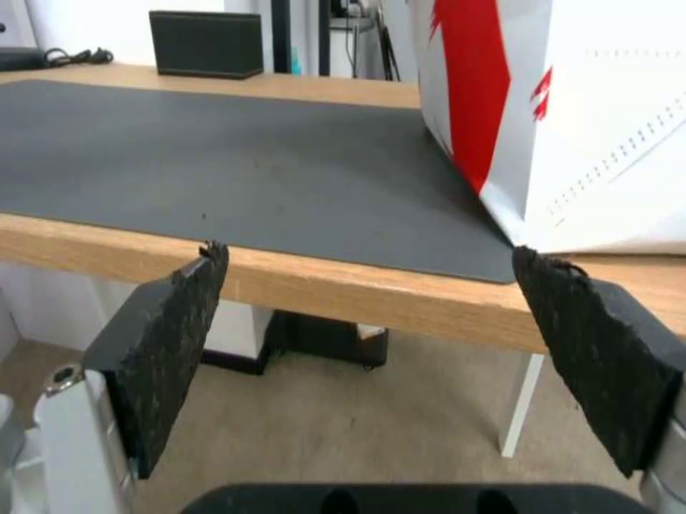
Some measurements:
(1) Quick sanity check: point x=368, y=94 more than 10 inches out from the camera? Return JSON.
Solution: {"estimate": true}
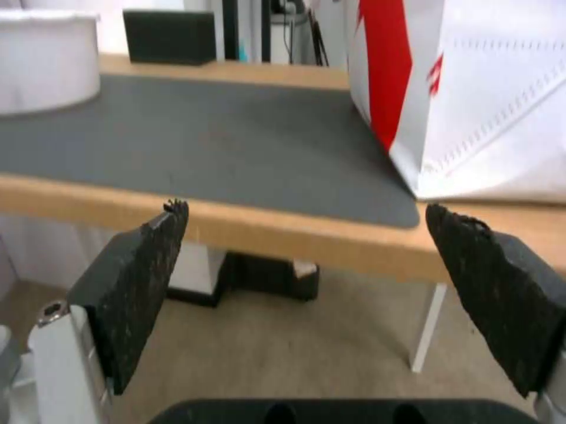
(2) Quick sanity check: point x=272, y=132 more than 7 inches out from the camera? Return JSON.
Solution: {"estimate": true}
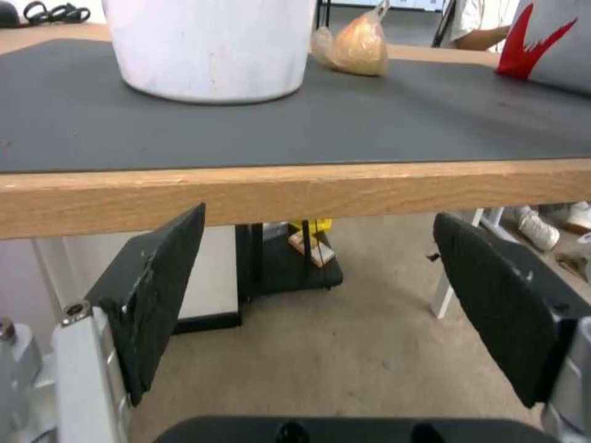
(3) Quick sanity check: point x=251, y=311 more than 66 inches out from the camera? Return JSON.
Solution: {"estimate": false}
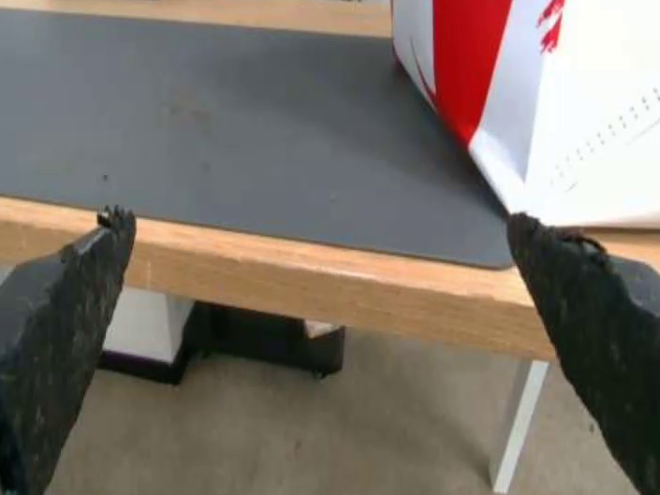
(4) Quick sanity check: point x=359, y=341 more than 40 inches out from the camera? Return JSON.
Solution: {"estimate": true}
